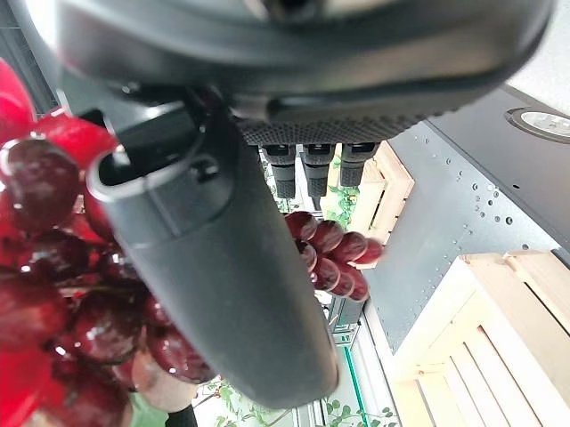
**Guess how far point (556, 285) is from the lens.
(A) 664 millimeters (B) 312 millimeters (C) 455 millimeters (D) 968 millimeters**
B

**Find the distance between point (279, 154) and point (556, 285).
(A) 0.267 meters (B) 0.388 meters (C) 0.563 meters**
B

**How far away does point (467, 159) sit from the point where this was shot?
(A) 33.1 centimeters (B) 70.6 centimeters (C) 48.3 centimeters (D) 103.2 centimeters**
C

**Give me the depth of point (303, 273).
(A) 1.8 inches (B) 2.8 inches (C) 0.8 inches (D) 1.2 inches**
B

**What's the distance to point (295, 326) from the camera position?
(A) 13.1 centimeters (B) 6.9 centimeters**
B

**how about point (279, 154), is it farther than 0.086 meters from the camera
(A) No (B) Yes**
B

